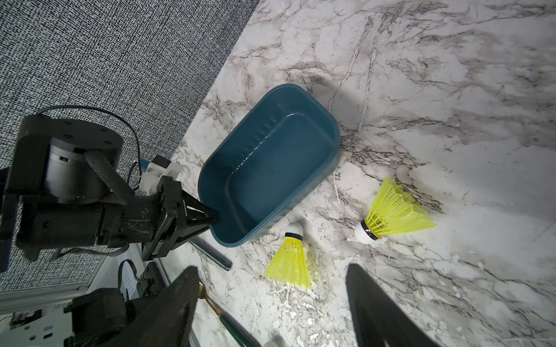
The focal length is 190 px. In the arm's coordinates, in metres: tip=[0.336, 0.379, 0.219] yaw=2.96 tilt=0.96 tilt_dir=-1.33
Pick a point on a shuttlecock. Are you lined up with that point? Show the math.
Shuttlecock: pixel (286, 269)
Where the gripper would land if it went straight down: (348, 263)
Error right in the image ≈ -0.069 m
Error up in the image ≈ -0.008 m
Image right, in the arm's axes = (cos(yaw), sin(yaw)) = (cos(2.96), sin(2.96)) = (-0.984, 0.181)
Image up, in the arm's axes = (-sin(yaw), cos(yaw)) = (-0.181, -0.984)
Move = error right × image right + error up × image up = -0.069 × (-0.984, 0.181) + (-0.008) × (-0.181, -0.984) = (0.069, -0.005) m
Goal = tip + move = (0.336, 0.379) + (0.069, -0.005) = (0.405, 0.374) m
Distance to move = √(0.069² + (-0.005)²) = 0.069 m
Lined up (within 0.02 m)? 0.069 ≥ 0.02, so no
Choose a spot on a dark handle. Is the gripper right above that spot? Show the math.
Dark handle: pixel (238, 335)
Where the gripper would land if it went straight down: (348, 263)
Error right in the image ≈ -0.175 m
Error up in the image ≈ -0.101 m
Image right, in the arm's axes = (cos(yaw), sin(yaw)) = (cos(2.96), sin(2.96)) = (-0.984, 0.181)
Image up, in the arm's axes = (-sin(yaw), cos(yaw)) = (-0.181, -0.984)
Move = error right × image right + error up × image up = -0.175 × (-0.984, 0.181) + (-0.101) × (-0.181, -0.984) = (0.190, 0.068) m
Goal = tip + move = (0.336, 0.379) + (0.190, 0.068) = (0.526, 0.447) m
Distance to move = √(0.190² + 0.068²) = 0.202 m
Lined up (within 0.02 m)? 0.202 ≥ 0.02, so no
